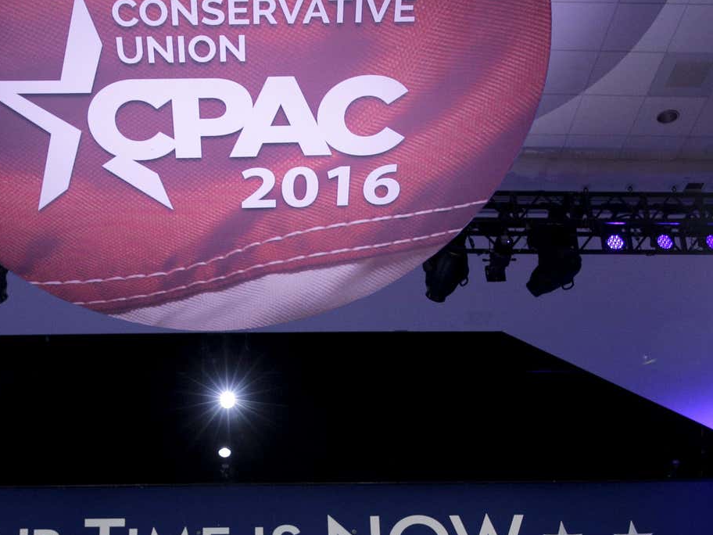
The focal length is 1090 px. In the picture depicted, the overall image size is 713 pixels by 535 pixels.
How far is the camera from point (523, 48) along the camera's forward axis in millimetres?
1789

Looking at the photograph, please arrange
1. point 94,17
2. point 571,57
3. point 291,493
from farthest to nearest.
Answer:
point 291,493
point 571,57
point 94,17

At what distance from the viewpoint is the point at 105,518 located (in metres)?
7.08

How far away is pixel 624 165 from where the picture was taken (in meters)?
6.74

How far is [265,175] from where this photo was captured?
1763mm

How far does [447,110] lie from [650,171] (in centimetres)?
530

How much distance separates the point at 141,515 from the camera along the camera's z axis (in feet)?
23.3

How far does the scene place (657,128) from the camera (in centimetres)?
641

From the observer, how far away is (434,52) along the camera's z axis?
5.82 ft

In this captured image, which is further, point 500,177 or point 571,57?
point 571,57

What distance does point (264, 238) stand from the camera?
179 cm

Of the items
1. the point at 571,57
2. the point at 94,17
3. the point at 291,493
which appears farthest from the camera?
the point at 291,493

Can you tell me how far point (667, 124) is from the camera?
21.0 feet

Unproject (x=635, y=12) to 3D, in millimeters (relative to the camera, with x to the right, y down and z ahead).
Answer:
(1342, -1234, 5470)

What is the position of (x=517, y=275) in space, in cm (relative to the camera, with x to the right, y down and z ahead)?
(109, 6, 758)

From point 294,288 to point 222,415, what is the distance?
6.47m

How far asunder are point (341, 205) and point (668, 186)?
5.51m

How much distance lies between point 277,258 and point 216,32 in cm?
38

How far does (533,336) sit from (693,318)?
1.10 metres

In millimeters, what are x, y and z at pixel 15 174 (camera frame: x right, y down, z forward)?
(-545, -150, 1715)

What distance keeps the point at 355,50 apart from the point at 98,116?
423 millimetres

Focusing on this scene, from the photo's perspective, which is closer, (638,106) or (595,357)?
(638,106)

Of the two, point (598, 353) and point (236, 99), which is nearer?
point (236, 99)
